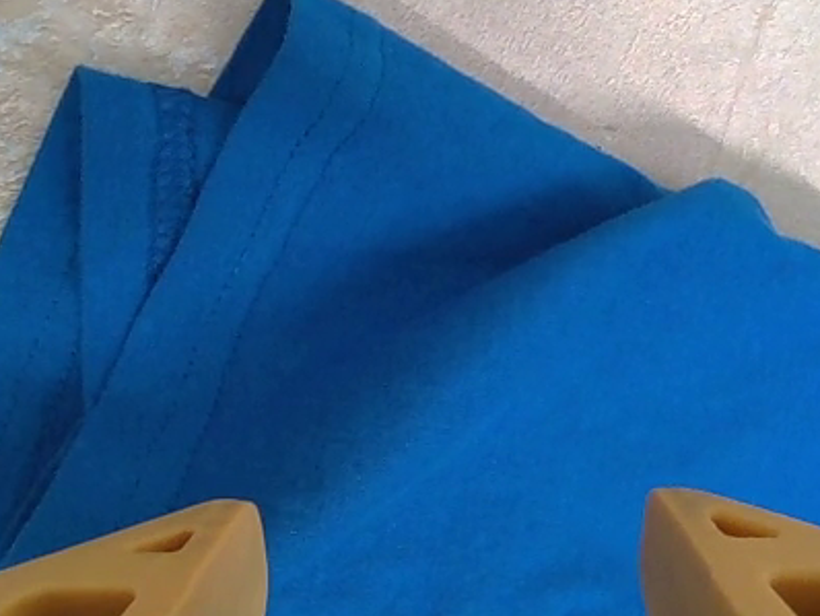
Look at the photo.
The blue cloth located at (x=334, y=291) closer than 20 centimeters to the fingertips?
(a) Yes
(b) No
(a)
